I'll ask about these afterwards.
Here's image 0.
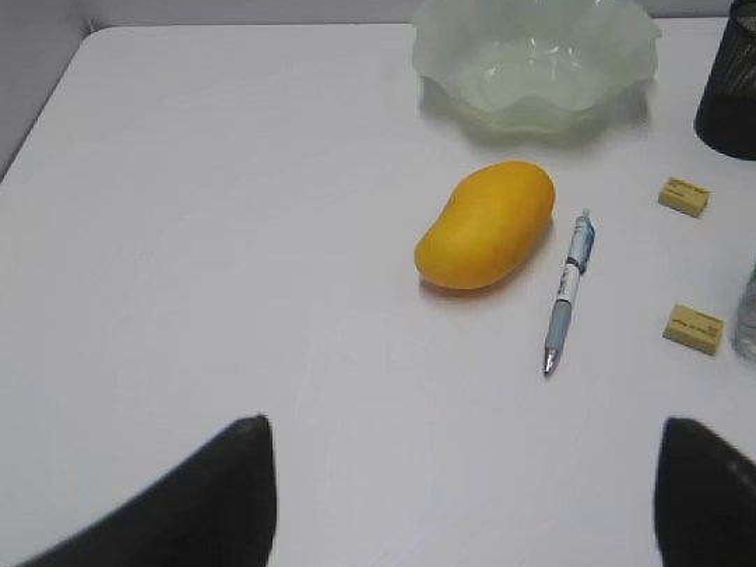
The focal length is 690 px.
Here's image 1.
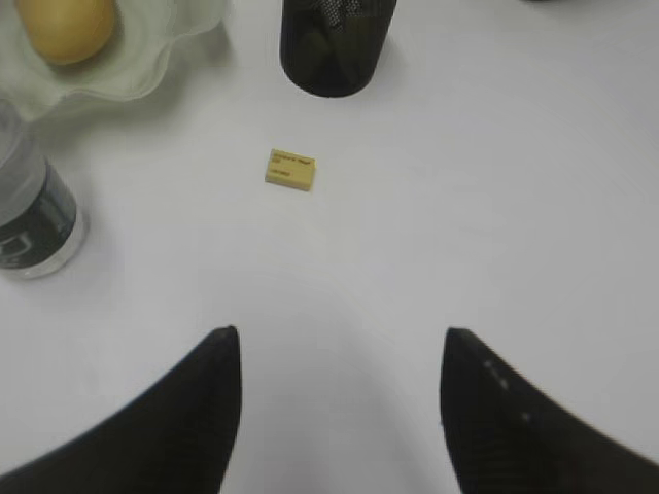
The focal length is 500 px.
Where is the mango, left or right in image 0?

right

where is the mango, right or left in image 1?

left

